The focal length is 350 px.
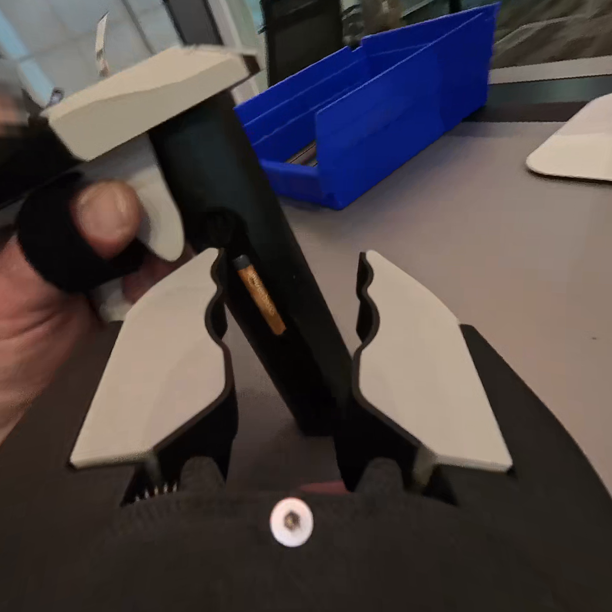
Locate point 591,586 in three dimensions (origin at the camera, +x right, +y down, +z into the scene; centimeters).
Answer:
(3.8, 3.7, 5.2)

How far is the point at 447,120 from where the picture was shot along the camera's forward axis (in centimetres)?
39.9

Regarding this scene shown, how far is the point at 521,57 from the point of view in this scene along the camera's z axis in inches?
106.25

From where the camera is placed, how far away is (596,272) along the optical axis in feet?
0.70

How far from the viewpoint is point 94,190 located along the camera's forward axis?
10.6cm

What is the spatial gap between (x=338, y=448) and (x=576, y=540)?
0.14 m

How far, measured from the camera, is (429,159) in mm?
378

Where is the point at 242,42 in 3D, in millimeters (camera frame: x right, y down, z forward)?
(-848, -3528, 4366)

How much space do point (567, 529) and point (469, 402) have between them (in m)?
0.02

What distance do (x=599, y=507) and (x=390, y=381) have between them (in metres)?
0.04

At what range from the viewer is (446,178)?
1.115ft

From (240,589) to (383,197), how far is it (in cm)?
35.0

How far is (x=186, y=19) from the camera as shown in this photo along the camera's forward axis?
1.45 m

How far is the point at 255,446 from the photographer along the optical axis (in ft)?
0.67

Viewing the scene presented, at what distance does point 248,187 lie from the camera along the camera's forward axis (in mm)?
122

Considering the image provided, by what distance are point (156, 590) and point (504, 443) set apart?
0.06m

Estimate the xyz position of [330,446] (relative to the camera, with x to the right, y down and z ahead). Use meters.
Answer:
(0.012, 0.071, 0.189)
